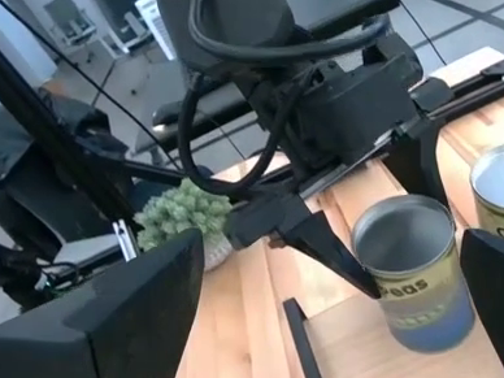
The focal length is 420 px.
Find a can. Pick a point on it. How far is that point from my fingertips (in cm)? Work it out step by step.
Where the fingertips would meet: at (339, 243), depth ≈ 10.9 cm
Can: at (404, 227), depth ≈ 27.9 cm
Forward = object depth − fingertip depth = 27.9 − 10.9 = 17.0 cm
Right of the fingertips ≈ 6.0 cm
Down from the fingertips ≈ 1.9 cm
Total distance = √(forward² + right² + down²) = √(17.0² + 6.0² + 1.9²) = 18.1 cm
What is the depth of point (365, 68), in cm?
24.5
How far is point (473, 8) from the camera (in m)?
2.850
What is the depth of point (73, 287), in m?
0.793
